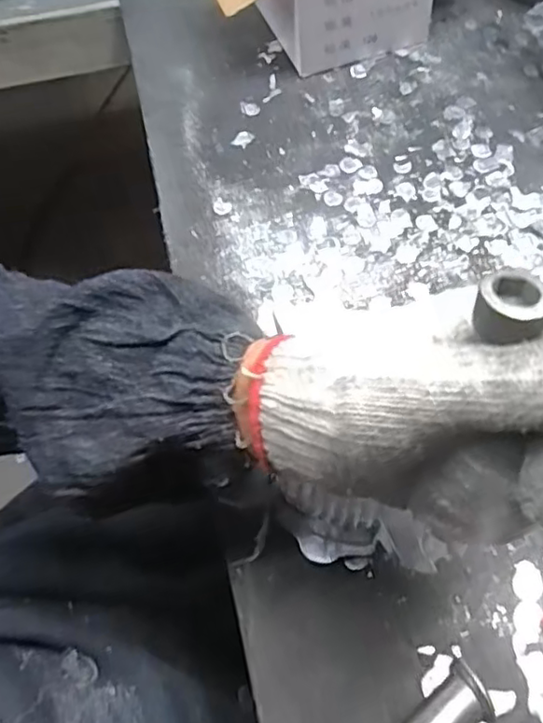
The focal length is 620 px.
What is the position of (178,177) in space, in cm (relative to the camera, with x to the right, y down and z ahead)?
(-7.4, -14.9, 49.0)

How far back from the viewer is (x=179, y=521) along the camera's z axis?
1.697ft

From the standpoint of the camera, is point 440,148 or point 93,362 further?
point 440,148

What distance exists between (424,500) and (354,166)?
31.1 centimetres

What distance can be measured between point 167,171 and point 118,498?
0.949 ft

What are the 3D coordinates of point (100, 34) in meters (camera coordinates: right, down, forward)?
(-0.184, -0.349, 0.633)

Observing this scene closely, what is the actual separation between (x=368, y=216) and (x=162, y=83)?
0.233 metres

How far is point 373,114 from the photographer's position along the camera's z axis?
498mm

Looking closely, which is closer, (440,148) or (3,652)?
(3,652)

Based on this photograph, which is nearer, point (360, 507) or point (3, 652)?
point (360, 507)

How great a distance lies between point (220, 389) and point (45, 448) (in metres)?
0.088

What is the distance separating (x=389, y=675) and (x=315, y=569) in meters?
0.059

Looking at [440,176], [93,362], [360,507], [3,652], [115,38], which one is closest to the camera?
[93,362]

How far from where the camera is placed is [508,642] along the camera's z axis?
1.091 feet

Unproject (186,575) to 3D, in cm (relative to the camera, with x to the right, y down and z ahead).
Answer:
(-5.9, 15.1, 51.0)

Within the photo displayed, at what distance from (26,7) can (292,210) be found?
1.340 feet

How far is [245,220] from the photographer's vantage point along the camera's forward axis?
46.1 centimetres

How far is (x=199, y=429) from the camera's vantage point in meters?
0.269

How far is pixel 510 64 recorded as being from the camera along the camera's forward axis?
519mm

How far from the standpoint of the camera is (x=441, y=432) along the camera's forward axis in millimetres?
203

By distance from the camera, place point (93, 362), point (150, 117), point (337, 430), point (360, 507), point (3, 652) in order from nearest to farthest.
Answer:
point (337, 430)
point (93, 362)
point (360, 507)
point (3, 652)
point (150, 117)

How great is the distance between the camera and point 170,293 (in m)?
0.305

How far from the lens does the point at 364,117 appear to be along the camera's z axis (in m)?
0.497
